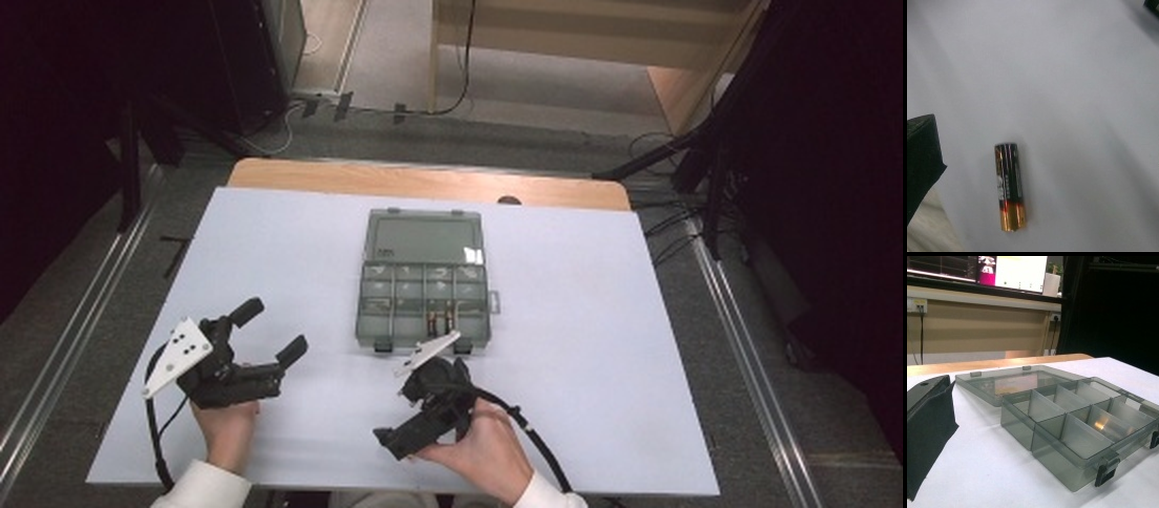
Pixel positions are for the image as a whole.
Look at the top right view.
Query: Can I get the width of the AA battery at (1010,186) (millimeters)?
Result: Around 13 mm across.
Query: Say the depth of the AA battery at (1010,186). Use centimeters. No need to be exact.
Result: I'd estimate 13 cm.
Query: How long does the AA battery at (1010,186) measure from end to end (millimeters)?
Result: My estimate is 50 mm.
